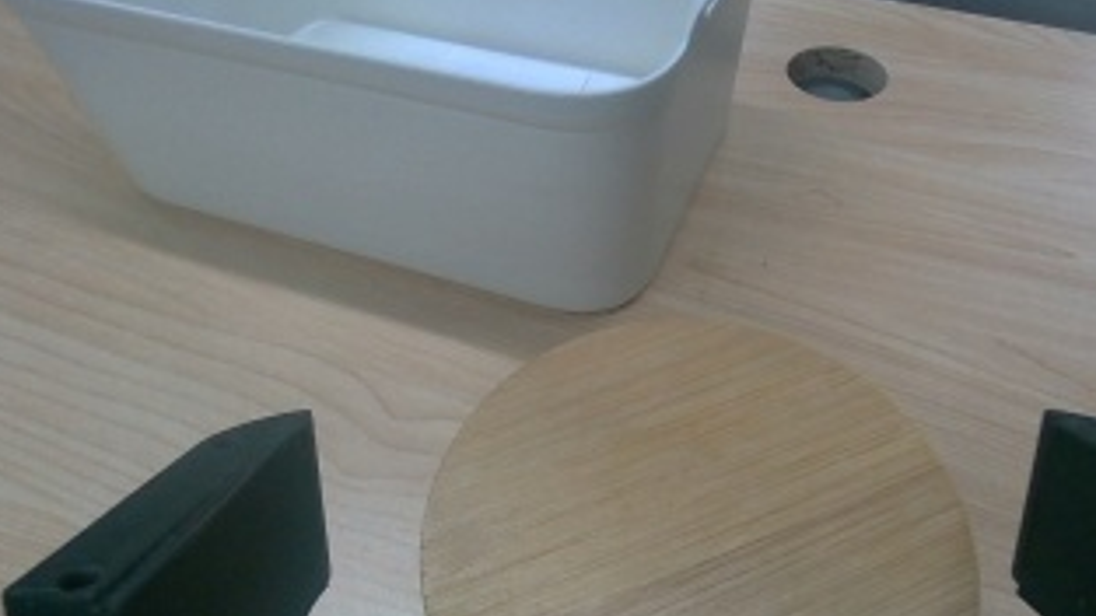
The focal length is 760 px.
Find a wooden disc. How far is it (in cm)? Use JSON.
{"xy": [702, 572], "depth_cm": 9.0}
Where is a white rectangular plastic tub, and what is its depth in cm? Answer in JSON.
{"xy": [453, 120], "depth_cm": 22.3}
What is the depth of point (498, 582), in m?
0.090
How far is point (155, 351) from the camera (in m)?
0.277
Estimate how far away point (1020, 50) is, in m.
0.391
